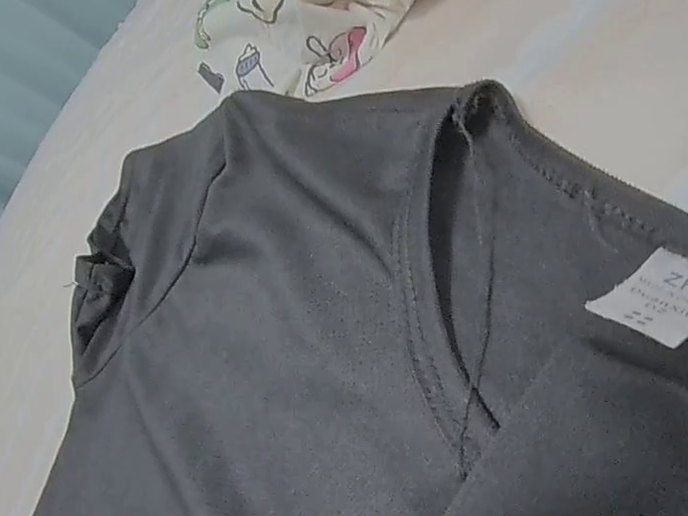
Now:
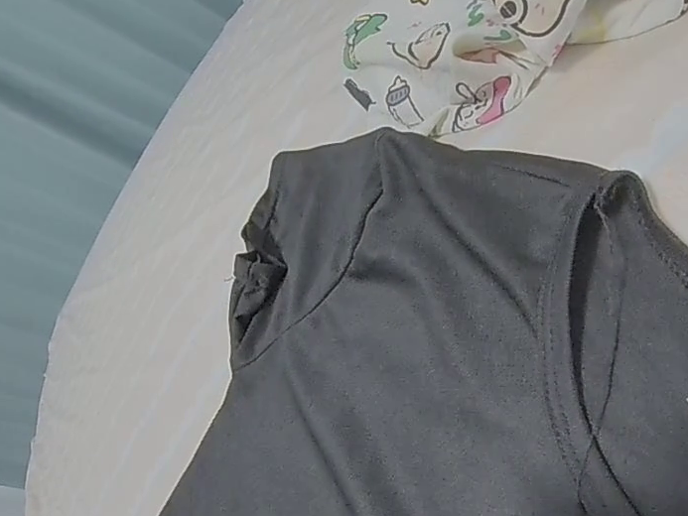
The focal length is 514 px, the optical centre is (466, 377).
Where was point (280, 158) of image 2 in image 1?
[131, 157]
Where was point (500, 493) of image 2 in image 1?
[363, 479]
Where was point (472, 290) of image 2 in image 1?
[320, 245]
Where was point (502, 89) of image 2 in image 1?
[357, 41]
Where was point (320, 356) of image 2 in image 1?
[162, 355]
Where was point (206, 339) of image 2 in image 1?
[55, 364]
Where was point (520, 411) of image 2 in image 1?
[380, 372]
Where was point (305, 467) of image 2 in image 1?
[148, 487]
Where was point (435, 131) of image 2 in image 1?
[286, 94]
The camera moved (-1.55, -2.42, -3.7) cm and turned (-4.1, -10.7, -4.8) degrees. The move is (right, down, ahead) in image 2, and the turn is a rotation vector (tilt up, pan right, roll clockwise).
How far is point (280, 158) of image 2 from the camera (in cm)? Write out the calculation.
In image 1: (131, 157)
Lens distortion: too large to triangulate
Depth ≈ 35.4 cm
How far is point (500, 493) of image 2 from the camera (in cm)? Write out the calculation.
In image 1: (363, 479)
Lens distortion: small
Without the rotation = (363, 479) rotated by (4.1, 10.7, 4.8) degrees = (454, 435)
Shift in y = 435 − 493 = -58 px
Pixels from centre = 435 − 377 = 58 px
Depth = (focal length × move down − pixels from centre × move ahead) / shift = (514 × (-2.42) − 58 × (-3.7)) / (-58) = (-1243.88 − (-214.6)) / (-58) = -1029.28 / (-58) = 17.7 cm
